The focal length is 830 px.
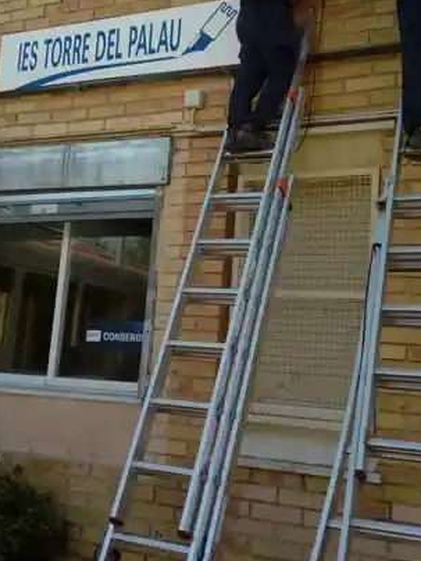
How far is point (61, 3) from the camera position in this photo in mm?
5312

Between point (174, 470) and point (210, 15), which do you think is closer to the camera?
point (174, 470)

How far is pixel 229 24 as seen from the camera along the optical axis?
4.67 meters

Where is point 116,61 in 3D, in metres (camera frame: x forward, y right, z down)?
(5.02, -0.58, -1.35)

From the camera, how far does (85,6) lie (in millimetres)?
5221

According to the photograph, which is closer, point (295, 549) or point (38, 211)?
point (295, 549)

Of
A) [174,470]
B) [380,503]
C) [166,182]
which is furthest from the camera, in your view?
[166,182]

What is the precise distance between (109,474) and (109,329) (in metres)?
0.85

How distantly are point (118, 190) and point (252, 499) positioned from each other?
1.93 meters

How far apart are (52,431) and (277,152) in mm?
2170

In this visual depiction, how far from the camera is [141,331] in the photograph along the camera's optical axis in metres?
4.84

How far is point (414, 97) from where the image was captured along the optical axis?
3.55 metres

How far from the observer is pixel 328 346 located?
4272 mm

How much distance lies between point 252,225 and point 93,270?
1171mm

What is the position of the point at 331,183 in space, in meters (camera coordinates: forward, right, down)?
(4.43, 0.65, -0.52)

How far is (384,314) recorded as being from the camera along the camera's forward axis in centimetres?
319

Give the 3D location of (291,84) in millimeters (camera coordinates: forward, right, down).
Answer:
(4135, 409, -998)

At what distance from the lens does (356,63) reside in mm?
4370

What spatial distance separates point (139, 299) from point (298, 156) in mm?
1265

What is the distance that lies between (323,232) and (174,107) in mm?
1182

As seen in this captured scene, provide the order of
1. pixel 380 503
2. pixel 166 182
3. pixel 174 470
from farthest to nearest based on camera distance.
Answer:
pixel 166 182 > pixel 380 503 > pixel 174 470

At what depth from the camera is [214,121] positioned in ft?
15.3
